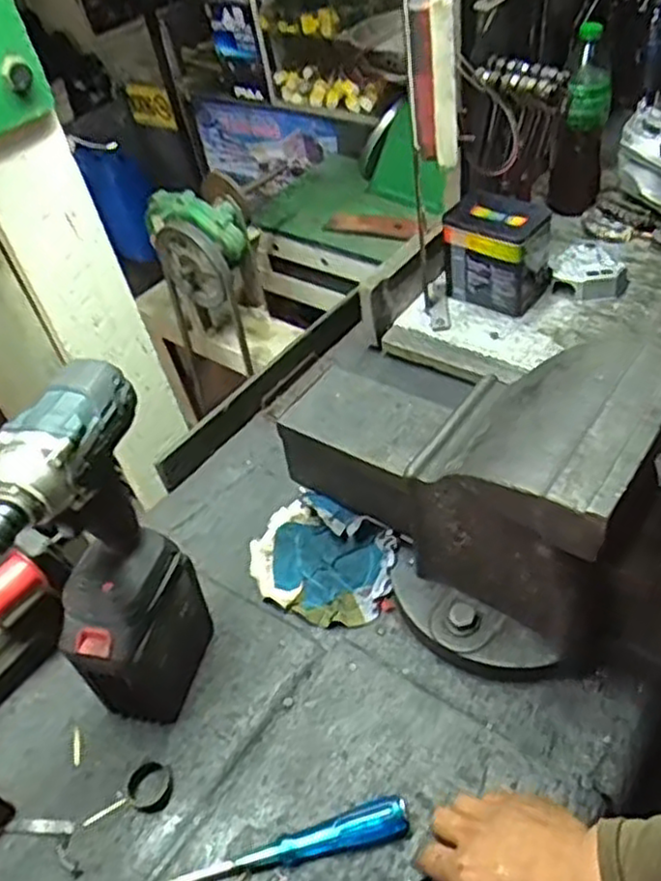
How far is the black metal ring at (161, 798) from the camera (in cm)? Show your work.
Edges: (150, 760), (150, 814)
Real span ≈ 4.6 cm
Span in the image = 814 − 760 = 54 px
Focal length ≈ 720 px
Distance from the camera = focal length × real span ÷ span in the image = 720 × 4.6 ÷ 54 = 61.3 cm
